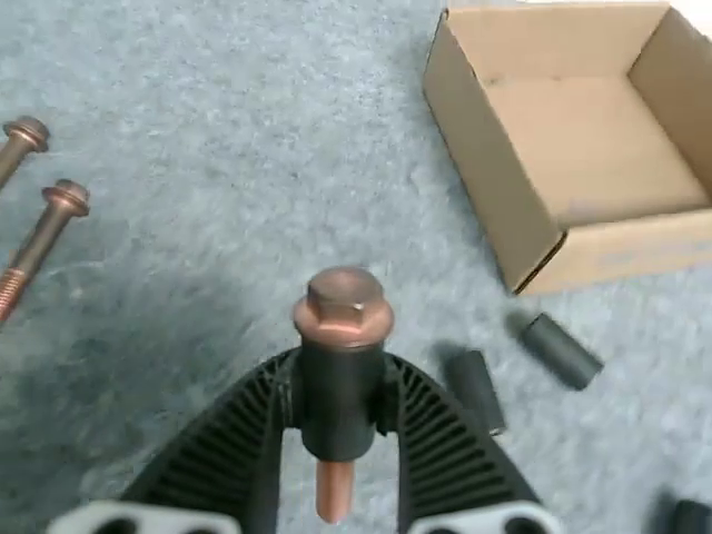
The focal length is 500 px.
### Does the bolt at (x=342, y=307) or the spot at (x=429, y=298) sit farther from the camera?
the spot at (x=429, y=298)

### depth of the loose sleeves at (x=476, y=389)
205 millimeters

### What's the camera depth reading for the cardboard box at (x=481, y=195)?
256 millimeters

